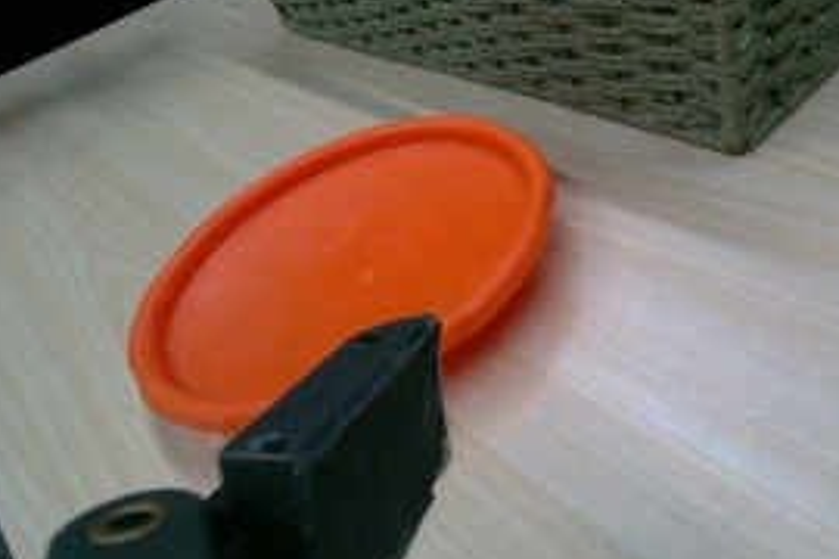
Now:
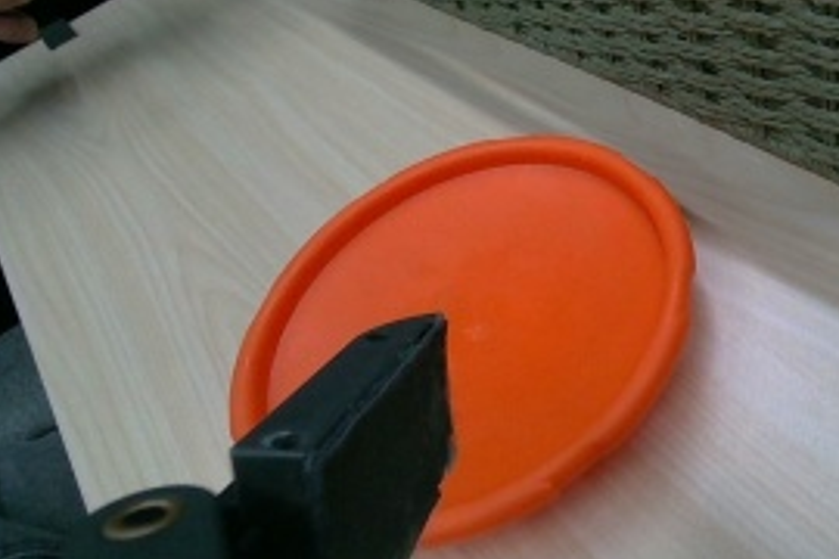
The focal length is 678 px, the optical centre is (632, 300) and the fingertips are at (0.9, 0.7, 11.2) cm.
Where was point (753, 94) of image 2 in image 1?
[608, 72]
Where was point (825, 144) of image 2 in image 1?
[667, 104]
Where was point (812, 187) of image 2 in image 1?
[663, 146]
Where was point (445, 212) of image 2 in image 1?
[343, 188]
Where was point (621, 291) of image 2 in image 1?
[495, 227]
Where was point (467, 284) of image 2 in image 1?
[362, 241]
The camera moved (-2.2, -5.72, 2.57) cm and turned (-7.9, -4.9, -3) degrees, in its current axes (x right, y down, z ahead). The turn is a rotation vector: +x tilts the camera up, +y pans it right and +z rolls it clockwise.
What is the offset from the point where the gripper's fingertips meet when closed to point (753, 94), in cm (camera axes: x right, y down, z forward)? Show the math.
Match in image 1: (608, 72)
Lens distortion: small
With the camera's turn undone = (608, 72) rotated by (7.9, 4.9, 3) degrees = (682, -38)
Disparity in y = -38 - 94 = -132 px
Pixels from centre = -38 - 300 = -338 px
Depth = (focal length * move down - pixels from centre * move ahead) / disparity = (678 * (-5.72) - (-338) * 2.57) / (-132) = (-3878.16 - (-868.66)) / (-132) = -3009.5 / (-132) = 22.8 cm
Right of the camera = (x - centre x) * depth / focal length = (753 - 632) * 22.8 / 678 = 4.1 cm
Down from the camera = (y - centre y) * depth / focal length = (94 - 300) * 22.8 / 678 = -6.9 cm
From the fingertips = (right, down, depth) - fingertips = (4.1, -6.9, 22.8) - (0.9, 0.7, 11.2) = (3.2, -7.6, 11.6) cm
Would the fingertips close on that exact spot? no
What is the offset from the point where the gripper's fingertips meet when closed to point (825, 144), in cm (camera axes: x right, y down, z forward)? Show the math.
Match in image 1: (667, 104)
Lens distortion: small
With the camera's turn undone = (667, 104) rotated by (7.9, 4.9, 3) degrees = (742, -1)
Disparity in y = -1 - 144 = -145 px
Pixels from centre = -1 - 300 = -301 px
Depth = (focal length * move down - pixels from centre * move ahead) / disparity = (678 * (-5.72) - (-301) * 2.57) / (-145) = (-3878.16 - (-773.57)) / (-145) = -3104.59 / (-145) = 21.4 cm
Right of the camera = (x - centre x) * depth / focal length = (825 - 632) * 21.4 / 678 = 6.1 cm
Down from the camera = (y - centre y) * depth / focal length = (144 - 300) * 21.4 / 678 = -4.9 cm
From the fingertips = (right, down, depth) - fingertips = (6.1, -4.9, 21.4) - (0.9, 0.7, 11.2) = (5.2, -5.6, 10.2) cm
Would the fingertips close on that exact spot? no
